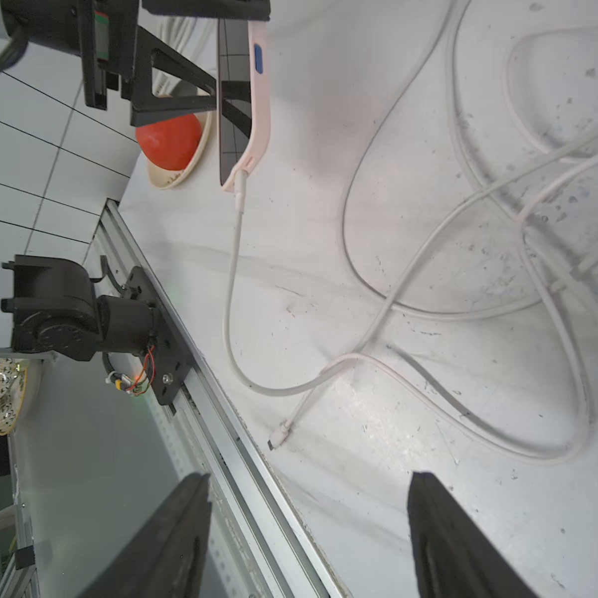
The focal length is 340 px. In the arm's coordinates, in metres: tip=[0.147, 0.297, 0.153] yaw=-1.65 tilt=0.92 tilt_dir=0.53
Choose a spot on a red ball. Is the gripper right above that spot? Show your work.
Red ball: pixel (168, 140)
Where the gripper would land: (449, 438)
Gap right in the picture: about -0.287 m
Gap up in the picture: about 0.301 m
Picture right, in the arm's axes = (cos(yaw), sin(yaw)) = (cos(-1.65), sin(-1.65)) = (-0.079, -0.997)
Picture up, in the arm's axes = (-sin(yaw), cos(yaw)) = (0.997, -0.079)
Move = gap right * picture right + gap up * picture up = -0.287 * (-0.079, -0.997) + 0.301 * (0.997, -0.079) = (0.323, 0.262) m
Target = tip + move = (0.147, 0.297) + (0.323, 0.262) = (0.470, 0.559) m
Distance to move = sqrt(0.323^2 + 0.262^2) = 0.416 m
Lined up (within 0.02 m)? 0.416 >= 0.02, so no
